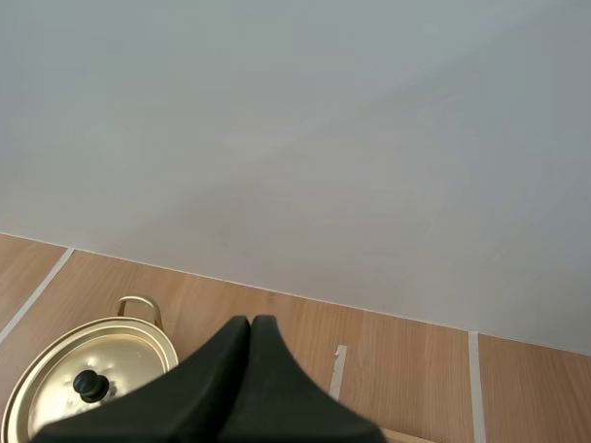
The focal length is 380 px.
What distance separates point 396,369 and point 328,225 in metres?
0.206

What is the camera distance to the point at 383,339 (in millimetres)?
488

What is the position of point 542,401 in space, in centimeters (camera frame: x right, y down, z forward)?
(28.8, 21.0, 43.0)

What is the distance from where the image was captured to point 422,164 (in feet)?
1.063

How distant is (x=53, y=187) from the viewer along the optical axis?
491mm

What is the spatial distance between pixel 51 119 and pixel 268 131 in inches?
9.58

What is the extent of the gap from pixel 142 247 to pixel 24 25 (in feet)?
1.006

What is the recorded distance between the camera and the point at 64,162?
0.445 meters

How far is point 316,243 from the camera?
439 millimetres

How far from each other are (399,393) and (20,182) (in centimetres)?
55.7

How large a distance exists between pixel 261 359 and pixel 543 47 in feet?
0.871

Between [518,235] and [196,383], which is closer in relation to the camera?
[196,383]

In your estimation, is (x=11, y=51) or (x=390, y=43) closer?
(x=390, y=43)

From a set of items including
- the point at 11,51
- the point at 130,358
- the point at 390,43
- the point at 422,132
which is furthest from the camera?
the point at 130,358

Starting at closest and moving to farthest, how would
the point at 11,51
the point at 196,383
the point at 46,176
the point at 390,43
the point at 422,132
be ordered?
the point at 196,383, the point at 390,43, the point at 422,132, the point at 11,51, the point at 46,176

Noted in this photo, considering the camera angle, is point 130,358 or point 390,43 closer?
point 390,43

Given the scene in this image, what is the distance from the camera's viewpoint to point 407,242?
1.310 ft

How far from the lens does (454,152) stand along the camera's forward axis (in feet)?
1.009

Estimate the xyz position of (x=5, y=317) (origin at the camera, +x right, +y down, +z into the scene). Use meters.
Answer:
(-0.407, 0.135, 0.520)

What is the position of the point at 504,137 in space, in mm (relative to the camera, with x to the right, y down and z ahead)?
(160, -64, 288)

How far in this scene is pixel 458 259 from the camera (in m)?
0.400

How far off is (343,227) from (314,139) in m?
0.114

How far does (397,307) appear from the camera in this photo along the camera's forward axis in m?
0.496
